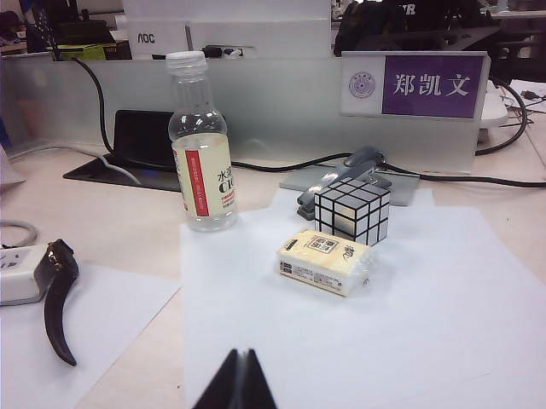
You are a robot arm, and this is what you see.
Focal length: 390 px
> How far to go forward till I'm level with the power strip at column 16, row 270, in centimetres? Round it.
21 cm.
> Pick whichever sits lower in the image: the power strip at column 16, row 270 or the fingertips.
The fingertips.
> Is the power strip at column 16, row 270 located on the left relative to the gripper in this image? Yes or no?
Yes.
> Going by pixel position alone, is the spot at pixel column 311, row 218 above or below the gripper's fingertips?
Above.
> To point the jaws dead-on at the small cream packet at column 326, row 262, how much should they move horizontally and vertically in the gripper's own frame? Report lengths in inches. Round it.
Right: 2 in, then down: 6 in.
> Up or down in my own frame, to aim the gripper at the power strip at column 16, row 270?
Down.
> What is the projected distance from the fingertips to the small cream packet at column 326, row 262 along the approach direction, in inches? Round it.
8 in.
